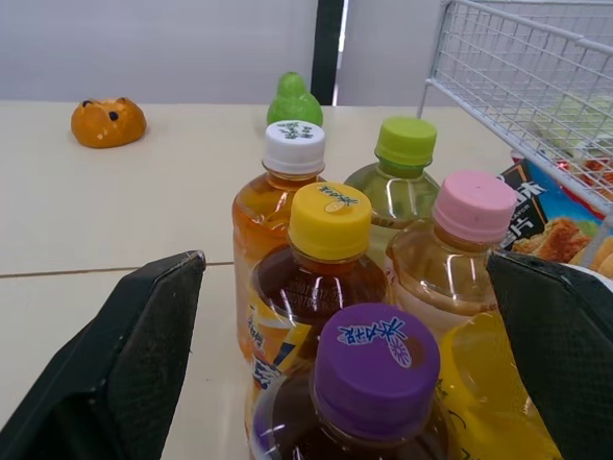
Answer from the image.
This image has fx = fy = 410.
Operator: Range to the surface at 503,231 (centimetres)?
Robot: 15.9 centimetres
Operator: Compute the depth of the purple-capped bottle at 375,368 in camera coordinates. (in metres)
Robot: 0.094 metres
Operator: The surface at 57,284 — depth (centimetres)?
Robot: 30.0 centimetres
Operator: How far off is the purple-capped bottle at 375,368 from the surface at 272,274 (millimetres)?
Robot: 74 millimetres
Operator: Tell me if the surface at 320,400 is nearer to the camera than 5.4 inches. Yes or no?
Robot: yes
